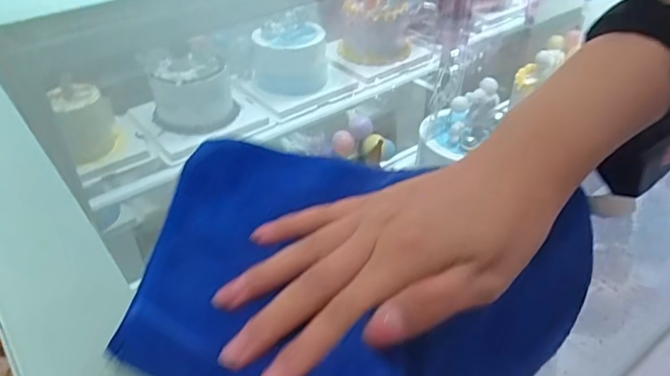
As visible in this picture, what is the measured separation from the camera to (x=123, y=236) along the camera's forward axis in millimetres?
1250

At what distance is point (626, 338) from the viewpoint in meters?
1.54

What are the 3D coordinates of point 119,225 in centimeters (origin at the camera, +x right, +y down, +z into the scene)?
(-49.6, 8.7, 125.0)

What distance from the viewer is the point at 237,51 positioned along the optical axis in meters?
1.17

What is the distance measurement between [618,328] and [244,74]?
125.4cm

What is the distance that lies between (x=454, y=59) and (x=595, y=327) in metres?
1.01

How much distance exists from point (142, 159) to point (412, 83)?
1.944 ft

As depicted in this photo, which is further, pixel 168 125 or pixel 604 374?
pixel 604 374

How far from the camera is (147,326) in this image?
0.726ft

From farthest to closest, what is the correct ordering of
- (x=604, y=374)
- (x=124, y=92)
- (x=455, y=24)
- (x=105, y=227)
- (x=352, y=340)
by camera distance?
(x=604, y=374) → (x=105, y=227) → (x=124, y=92) → (x=455, y=24) → (x=352, y=340)

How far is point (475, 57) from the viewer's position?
1.11 m

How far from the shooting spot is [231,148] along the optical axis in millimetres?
309

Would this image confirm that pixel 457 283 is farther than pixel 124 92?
No

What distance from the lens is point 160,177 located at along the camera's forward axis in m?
0.98

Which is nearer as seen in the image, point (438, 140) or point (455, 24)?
point (438, 140)

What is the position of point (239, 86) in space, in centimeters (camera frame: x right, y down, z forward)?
(-21.4, -22.9, 122.7)

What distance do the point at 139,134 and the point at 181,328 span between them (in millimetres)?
930

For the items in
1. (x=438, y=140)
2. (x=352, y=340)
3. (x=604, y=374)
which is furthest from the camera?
(x=604, y=374)

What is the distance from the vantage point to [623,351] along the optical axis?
4.964ft

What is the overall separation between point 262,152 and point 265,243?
2.56 inches

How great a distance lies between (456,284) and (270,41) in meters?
0.99

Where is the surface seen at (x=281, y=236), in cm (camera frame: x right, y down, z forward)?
(-2.7, 2.4, 26.8)

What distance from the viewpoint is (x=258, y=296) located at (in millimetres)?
240
